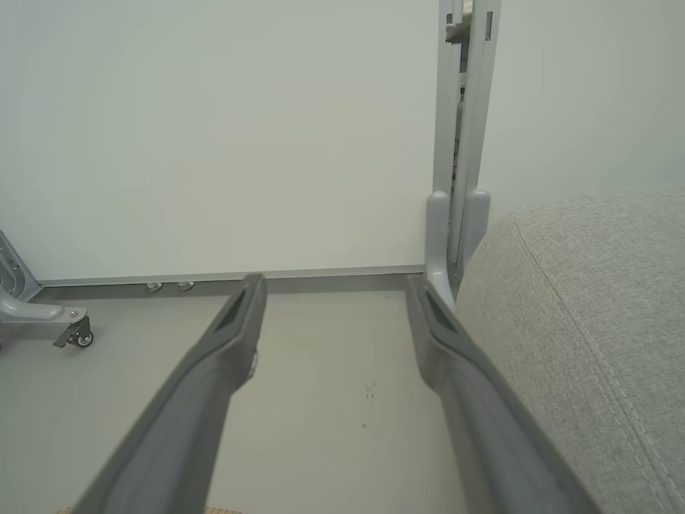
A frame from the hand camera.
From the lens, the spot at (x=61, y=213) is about 705 millimetres away.
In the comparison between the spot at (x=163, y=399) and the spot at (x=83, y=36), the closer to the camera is the spot at (x=163, y=399).
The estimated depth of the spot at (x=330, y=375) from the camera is 615 millimetres.
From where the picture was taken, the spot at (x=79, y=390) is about 634 millimetres away.
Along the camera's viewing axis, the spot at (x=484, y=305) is 343 millimetres out.
